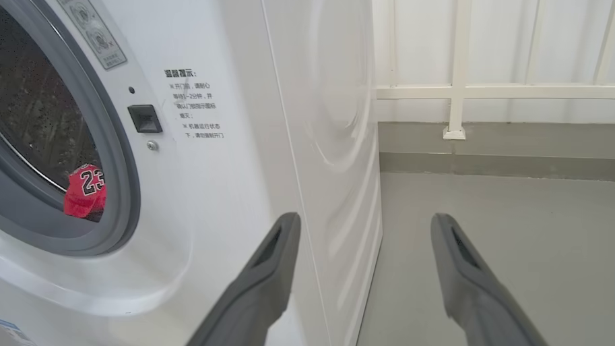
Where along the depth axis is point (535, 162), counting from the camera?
37.6 inches.
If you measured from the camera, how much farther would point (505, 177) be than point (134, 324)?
22.4 inches.
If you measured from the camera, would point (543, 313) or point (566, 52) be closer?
Point (543, 313).
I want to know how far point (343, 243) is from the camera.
18.6 inches.
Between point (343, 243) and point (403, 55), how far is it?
36.1 inches.
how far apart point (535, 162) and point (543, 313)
22.1 inches.
